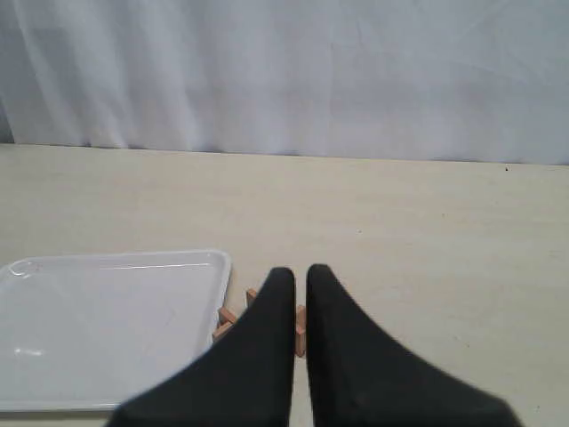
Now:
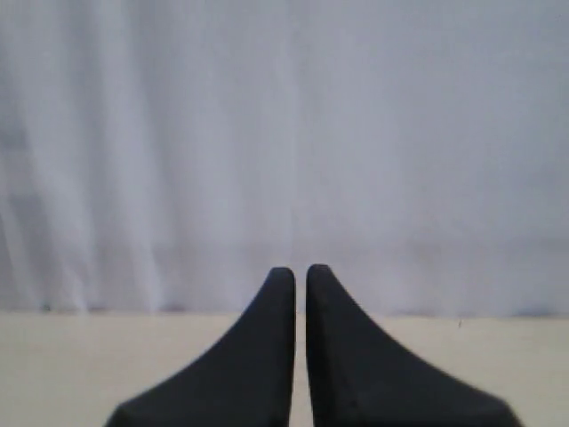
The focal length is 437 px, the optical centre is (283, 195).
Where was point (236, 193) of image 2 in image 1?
[272, 21]
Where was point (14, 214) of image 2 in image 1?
[40, 45]
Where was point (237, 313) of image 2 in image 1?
[272, 155]
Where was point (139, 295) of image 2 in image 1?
[174, 134]
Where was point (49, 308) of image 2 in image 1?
[89, 145]
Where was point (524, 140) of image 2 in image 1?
out of view
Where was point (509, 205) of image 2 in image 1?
out of view
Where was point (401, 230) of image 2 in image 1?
[457, 67]
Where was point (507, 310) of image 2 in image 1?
[560, 156]
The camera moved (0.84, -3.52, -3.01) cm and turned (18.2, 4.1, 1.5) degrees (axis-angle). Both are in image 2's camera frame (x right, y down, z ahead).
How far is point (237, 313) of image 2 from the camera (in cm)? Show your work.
Match in image 1: (272, 155)
Lens distortion: small
With the camera's turn undone = (272, 155) rotated by (-18.2, -4.1, -1.5) degrees = (241, 297)
Disparity in y = 297 - 313 = -16 px
Pixels from centre = 297 - 195 = 102 px
Depth = (focal length * move down - pixels from centre * move ahead) / disparity = (437 * (-3.52) - 102 * (-3.01)) / (-16) = (-1538.24 - (-307.02)) / (-16) = -1231.22 / (-16) = 77.0 cm
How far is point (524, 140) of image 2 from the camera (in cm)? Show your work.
Match in image 1: out of view, so can't triangulate
Depth by eye ~ 60.4 cm
